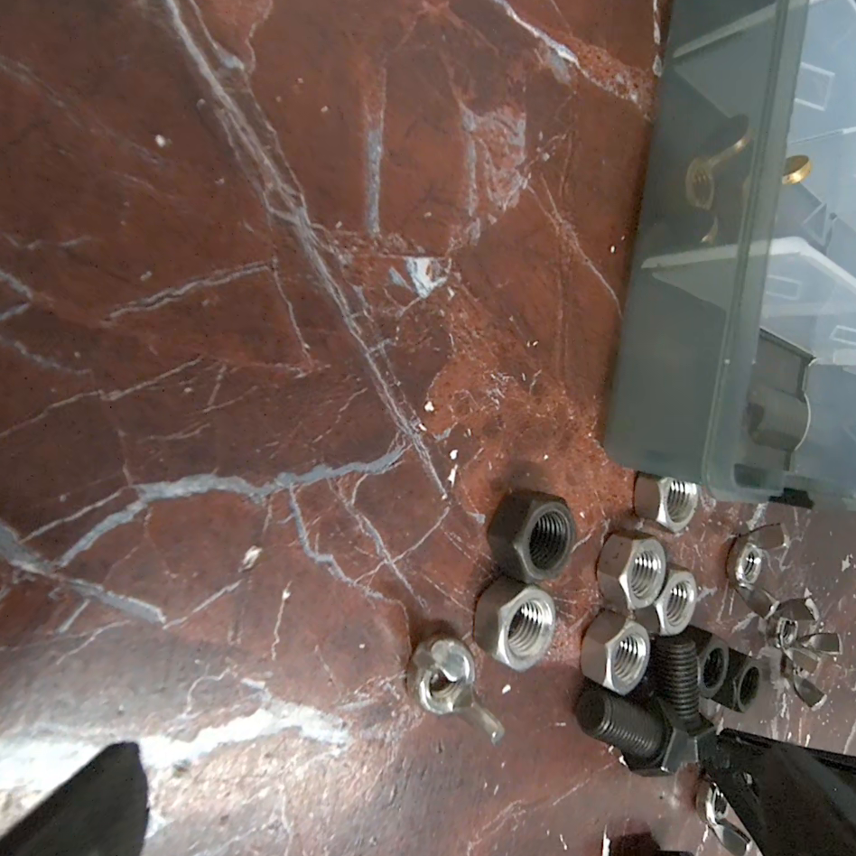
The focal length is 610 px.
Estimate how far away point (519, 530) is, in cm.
17.5
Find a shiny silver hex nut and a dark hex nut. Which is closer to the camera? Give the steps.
Shiny silver hex nut: at (616, 638), depth ≈ 21.2 cm
Dark hex nut: at (531, 534), depth ≈ 18.8 cm
Depths: 18.8 < 21.2
Closer to the camera: dark hex nut
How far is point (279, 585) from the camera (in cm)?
14.6
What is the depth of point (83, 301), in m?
0.116
